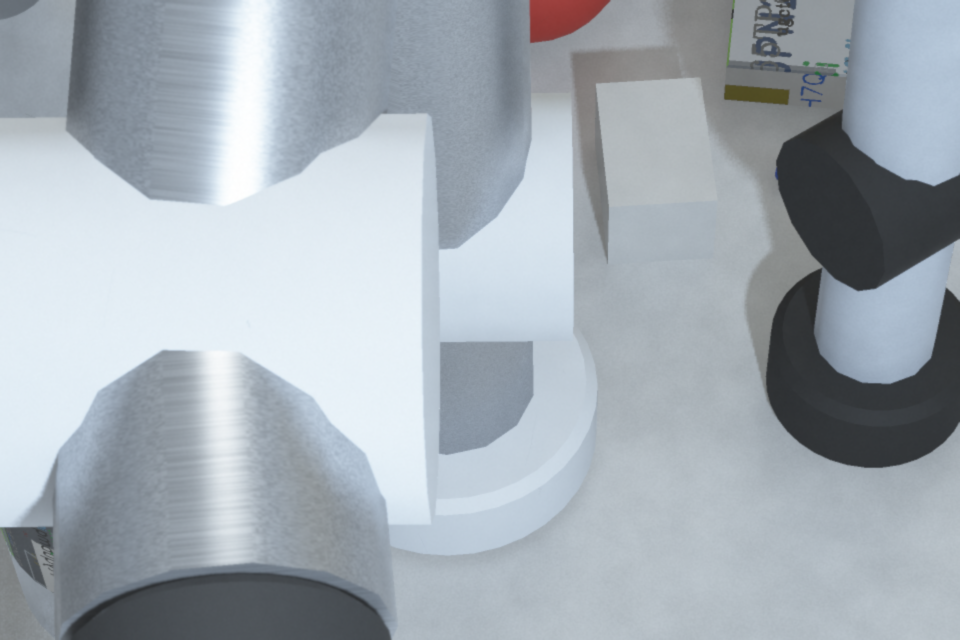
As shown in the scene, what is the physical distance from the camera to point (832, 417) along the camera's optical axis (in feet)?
2.959

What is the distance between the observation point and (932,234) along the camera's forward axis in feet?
2.701

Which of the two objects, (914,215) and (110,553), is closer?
(110,553)

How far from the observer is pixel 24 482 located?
1.582 feet

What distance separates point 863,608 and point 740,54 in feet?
0.788

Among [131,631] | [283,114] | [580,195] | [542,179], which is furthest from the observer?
[580,195]

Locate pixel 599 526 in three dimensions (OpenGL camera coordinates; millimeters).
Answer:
(42, -73, -914)

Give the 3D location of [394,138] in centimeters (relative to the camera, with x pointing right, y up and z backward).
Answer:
(-1.6, 3.4, -48.6)

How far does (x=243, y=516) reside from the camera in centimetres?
45.0

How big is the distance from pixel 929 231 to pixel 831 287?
2.54 inches

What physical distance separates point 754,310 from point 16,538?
0.293 m

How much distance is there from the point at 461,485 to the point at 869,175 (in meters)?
0.181

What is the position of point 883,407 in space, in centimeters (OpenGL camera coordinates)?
(14.1, -3.1, -89.9)

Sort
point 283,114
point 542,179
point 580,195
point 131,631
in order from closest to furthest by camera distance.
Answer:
point 131,631, point 283,114, point 542,179, point 580,195

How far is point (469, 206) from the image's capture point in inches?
30.77

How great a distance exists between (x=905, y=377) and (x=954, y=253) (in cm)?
9.3

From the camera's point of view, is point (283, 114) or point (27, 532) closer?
point (283, 114)

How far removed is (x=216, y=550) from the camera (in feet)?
1.464

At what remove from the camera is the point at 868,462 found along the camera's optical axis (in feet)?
3.012

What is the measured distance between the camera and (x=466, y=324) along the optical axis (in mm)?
814

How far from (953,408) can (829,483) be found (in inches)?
2.03

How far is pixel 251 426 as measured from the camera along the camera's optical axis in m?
0.460

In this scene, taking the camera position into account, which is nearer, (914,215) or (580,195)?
(914,215)
